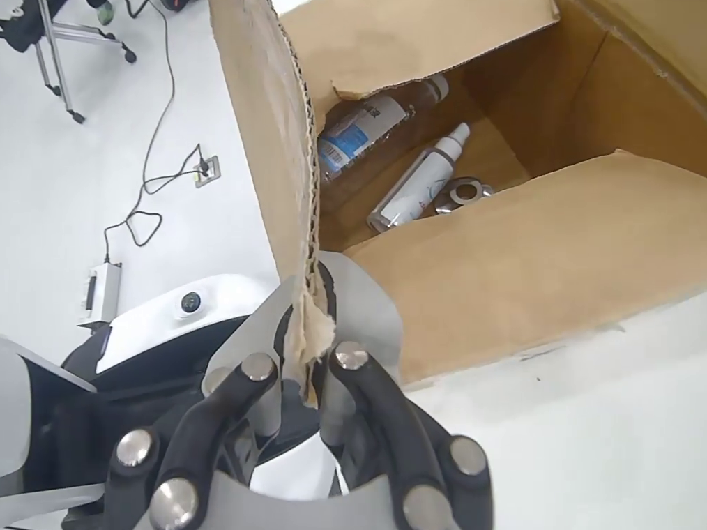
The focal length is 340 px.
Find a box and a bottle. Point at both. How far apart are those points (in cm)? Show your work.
Box: pixel (629, 200), depth ≈ 17.2 cm
Bottle: pixel (430, 172), depth ≈ 32.5 cm
Difference in the image plane ≈ 8.4 cm
Depth difference = 32.5 - 17.2 = 15.3 cm
Distance = √(difference in the image plane² + depth difference²) = √(8.4² + 15.3²) = 17.5 cm
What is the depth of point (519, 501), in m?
0.253
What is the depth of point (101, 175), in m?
1.587
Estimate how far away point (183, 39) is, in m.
1.718
